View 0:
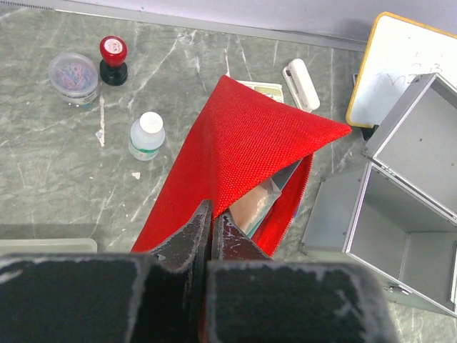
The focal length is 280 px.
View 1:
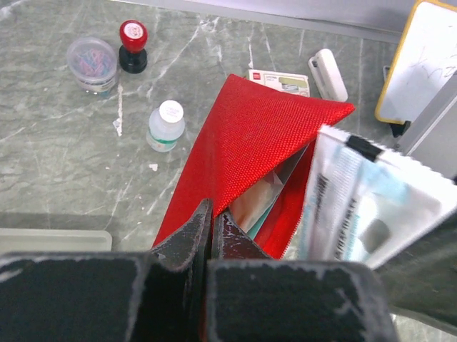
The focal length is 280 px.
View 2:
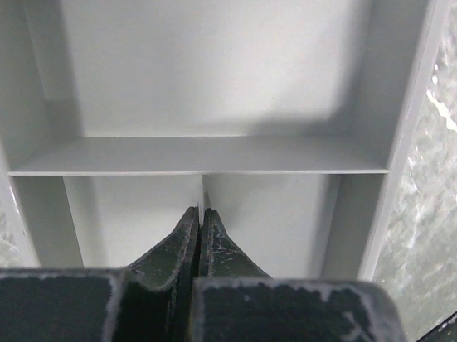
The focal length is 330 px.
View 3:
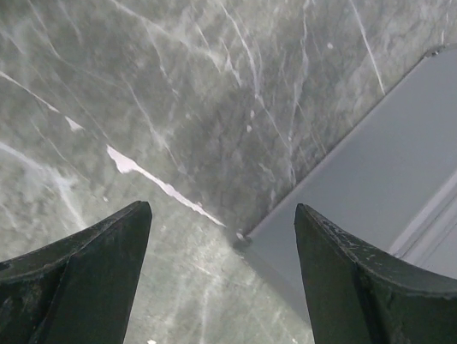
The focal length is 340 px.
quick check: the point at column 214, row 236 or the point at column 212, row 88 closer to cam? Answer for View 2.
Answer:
point at column 214, row 236
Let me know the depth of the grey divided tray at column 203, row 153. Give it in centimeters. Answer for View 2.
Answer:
13.3
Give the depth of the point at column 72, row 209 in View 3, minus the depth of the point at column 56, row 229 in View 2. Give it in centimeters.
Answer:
7.1
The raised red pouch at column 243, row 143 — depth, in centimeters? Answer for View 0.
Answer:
14.8
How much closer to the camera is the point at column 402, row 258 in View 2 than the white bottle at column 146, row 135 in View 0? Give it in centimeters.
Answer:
6.8
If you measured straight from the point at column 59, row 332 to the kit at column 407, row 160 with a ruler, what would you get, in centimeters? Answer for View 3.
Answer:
20.5
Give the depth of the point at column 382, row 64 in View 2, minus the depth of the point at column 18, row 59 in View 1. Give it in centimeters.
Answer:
-24.9
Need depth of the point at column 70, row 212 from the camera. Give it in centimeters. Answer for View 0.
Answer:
38.4
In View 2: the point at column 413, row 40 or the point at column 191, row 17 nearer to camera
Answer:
point at column 413, row 40
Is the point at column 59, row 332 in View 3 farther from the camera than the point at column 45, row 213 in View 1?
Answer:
Nope
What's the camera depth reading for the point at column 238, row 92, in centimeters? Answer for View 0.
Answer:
19.5
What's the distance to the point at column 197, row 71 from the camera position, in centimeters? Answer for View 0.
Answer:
50.1
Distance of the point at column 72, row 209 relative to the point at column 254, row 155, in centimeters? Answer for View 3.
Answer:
13.0
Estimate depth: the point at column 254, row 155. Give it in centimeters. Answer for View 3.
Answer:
25.2
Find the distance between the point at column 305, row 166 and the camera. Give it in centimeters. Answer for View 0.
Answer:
20.8
